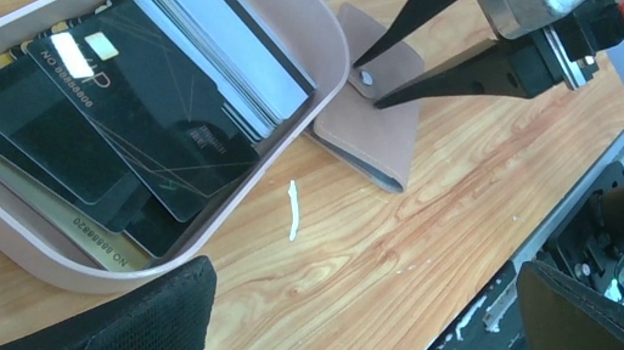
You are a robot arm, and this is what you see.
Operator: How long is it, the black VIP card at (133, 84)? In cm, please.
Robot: 8.5 centimetres
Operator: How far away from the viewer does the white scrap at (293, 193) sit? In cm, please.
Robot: 28.4 centimetres
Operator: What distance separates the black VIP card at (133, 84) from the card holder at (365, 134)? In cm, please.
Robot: 13.7 centimetres
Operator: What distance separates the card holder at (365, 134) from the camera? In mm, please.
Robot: 311 millimetres
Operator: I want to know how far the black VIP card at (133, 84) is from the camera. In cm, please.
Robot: 21.2 centimetres
